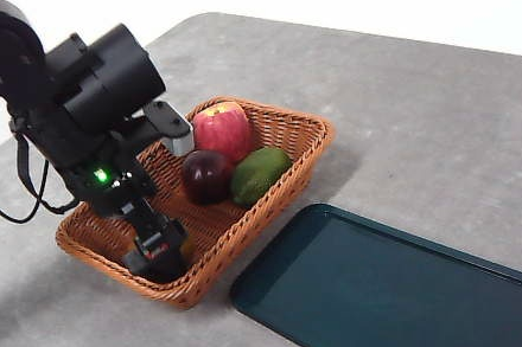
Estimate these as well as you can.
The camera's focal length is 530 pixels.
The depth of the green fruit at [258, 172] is 0.565 metres.
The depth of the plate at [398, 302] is 0.485 metres.
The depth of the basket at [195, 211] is 0.621 metres.
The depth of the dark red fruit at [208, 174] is 0.581 metres.
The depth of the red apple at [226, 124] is 0.616 metres.
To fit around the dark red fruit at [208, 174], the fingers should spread 0.054 metres.
